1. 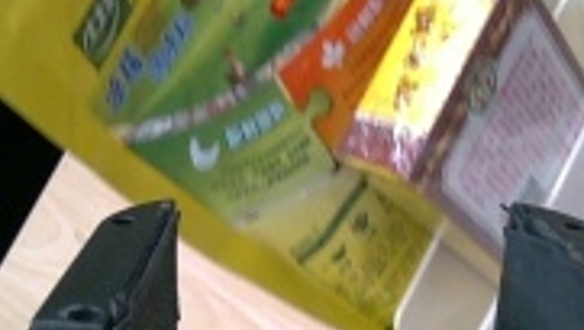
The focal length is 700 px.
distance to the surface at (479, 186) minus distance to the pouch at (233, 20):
1 inch
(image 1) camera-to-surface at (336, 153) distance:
7 inches
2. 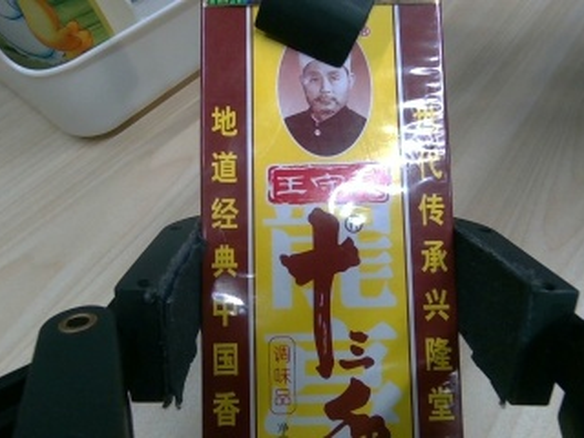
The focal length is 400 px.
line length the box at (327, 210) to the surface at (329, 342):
1 inch
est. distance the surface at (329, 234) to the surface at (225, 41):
2 inches
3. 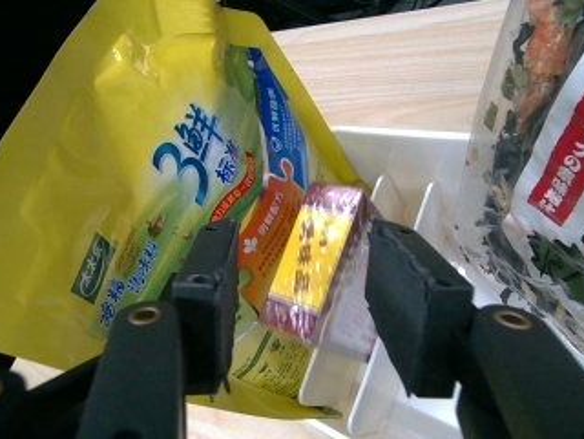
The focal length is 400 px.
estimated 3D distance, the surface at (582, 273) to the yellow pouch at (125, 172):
6 inches
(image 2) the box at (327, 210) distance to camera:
3 inches
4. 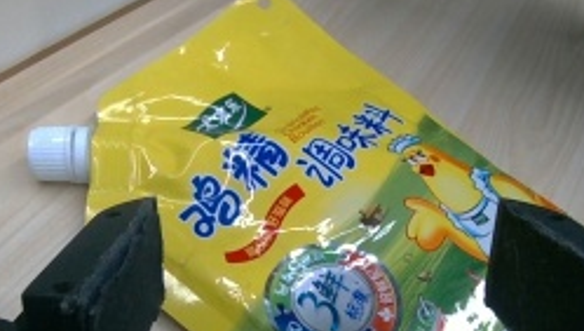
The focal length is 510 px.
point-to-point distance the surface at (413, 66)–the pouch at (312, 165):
5 inches
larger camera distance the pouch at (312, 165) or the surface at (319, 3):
The surface at (319, 3)
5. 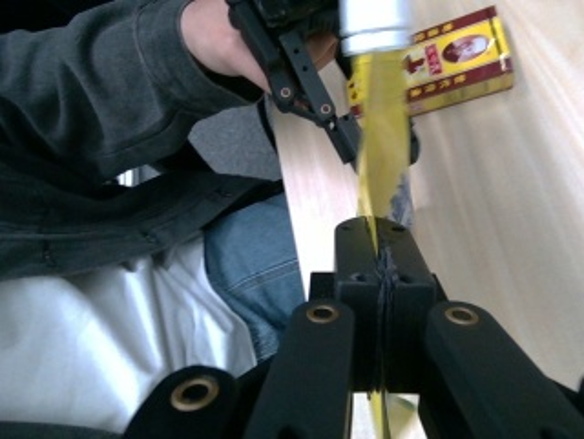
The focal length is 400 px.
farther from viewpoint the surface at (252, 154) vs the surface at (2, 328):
The surface at (252, 154)
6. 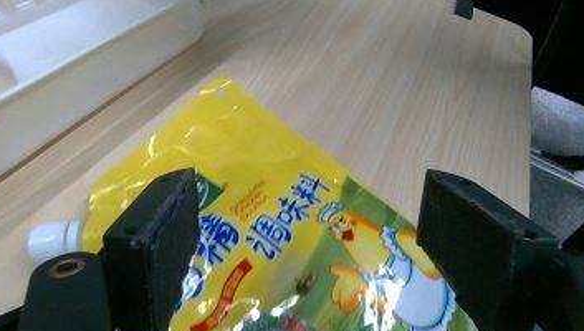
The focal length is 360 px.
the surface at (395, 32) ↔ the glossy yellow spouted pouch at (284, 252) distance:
11 inches
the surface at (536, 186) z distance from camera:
48 inches
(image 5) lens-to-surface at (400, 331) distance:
3 inches
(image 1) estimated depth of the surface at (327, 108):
7 inches
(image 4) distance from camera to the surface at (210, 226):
7 inches
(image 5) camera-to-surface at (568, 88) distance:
10 inches
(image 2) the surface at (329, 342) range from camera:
3 inches
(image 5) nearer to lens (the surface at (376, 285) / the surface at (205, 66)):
The surface at (376, 285)
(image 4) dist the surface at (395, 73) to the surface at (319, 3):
3 inches
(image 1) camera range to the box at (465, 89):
7 inches
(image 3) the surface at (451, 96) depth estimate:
12 inches
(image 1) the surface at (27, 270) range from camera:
18 inches
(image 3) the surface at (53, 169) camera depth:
4 inches
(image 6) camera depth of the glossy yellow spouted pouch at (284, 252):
7 inches
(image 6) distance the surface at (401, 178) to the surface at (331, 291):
4 inches
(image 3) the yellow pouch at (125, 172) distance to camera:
4 inches
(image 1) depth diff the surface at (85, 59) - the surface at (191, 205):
-1 inch
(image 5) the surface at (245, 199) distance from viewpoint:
20 inches
